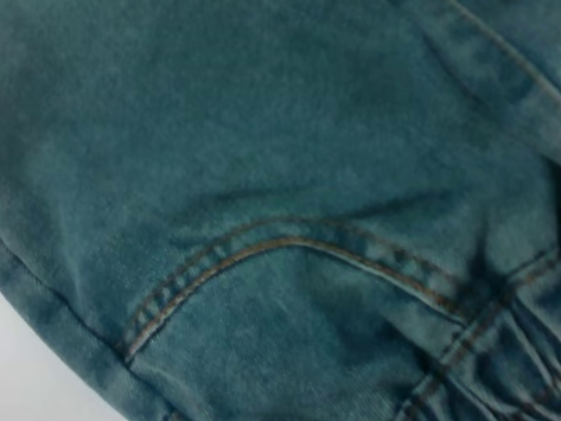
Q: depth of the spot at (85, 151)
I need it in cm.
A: 25.5 centimetres
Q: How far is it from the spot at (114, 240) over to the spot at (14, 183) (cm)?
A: 5.2 centimetres
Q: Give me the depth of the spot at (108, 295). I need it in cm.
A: 23.5 centimetres
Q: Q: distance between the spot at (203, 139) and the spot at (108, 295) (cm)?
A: 6.1 centimetres
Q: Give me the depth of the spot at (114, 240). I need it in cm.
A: 23.8 centimetres
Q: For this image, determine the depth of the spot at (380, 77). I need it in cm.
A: 22.9 centimetres
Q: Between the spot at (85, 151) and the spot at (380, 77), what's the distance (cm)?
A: 10.6 centimetres
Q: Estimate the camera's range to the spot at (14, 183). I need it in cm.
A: 26.2 centimetres
